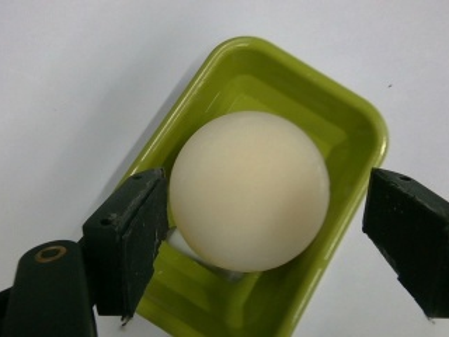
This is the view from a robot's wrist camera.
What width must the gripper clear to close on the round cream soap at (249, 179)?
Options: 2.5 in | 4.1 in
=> 2.5 in
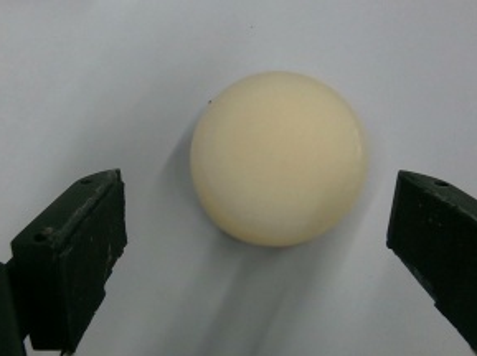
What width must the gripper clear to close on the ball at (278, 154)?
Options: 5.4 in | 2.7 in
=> 2.7 in
